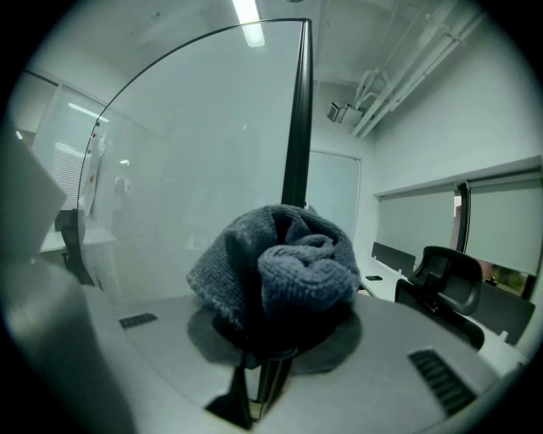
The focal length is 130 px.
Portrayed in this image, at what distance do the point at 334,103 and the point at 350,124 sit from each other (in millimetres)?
488

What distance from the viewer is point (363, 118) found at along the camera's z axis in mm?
1390

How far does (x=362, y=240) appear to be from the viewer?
1831mm

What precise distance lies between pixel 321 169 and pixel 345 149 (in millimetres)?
609

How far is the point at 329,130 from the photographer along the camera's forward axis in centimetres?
192.8

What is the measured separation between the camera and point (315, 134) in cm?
196.3

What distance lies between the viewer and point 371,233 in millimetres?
1810

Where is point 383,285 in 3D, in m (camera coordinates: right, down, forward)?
(0.926, 0.591, 0.824)

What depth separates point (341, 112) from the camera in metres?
1.676

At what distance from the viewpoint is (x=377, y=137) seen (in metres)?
1.687

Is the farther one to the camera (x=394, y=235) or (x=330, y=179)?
(x=330, y=179)

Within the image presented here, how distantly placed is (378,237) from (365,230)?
9.91 inches

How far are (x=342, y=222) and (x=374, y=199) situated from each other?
707 mm

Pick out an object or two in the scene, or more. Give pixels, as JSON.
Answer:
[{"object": "ceiling strip light", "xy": [247, 21]}]

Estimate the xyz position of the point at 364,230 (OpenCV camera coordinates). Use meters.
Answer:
(1.452, 0.238, 1.831)

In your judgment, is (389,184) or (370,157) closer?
(389,184)

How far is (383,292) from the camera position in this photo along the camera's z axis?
0.727m

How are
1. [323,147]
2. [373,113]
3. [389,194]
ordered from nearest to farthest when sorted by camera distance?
[373,113], [389,194], [323,147]
